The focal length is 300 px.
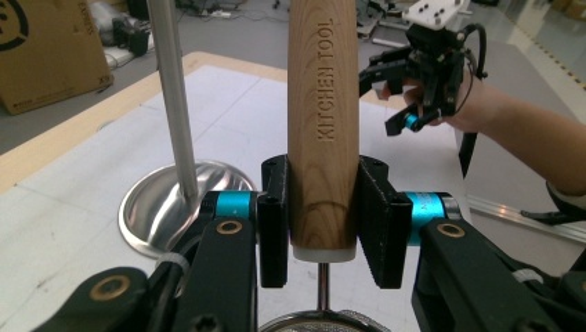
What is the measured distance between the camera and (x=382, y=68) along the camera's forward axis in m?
0.37

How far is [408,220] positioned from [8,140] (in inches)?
70.35

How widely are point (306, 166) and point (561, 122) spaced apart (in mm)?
441

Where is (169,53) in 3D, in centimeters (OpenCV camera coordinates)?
(-9.3, -8.5, 22.4)

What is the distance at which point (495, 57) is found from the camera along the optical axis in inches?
121.35

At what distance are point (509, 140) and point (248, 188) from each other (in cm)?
34.5

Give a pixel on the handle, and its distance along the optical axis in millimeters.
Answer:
(322,125), 94 millimeters

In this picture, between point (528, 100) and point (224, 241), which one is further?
point (528, 100)

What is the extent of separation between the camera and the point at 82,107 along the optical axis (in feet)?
5.16

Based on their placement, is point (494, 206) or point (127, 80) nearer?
point (494, 206)

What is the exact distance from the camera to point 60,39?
1.48 m

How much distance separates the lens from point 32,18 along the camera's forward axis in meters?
1.37

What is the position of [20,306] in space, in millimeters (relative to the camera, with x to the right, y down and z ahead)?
(-217, 111, 237)

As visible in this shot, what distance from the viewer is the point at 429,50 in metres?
0.33

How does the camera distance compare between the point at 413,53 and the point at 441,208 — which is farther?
the point at 413,53

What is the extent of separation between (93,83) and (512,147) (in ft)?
6.49

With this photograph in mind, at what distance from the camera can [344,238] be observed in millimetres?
94

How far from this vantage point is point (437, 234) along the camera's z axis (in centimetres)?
6.8
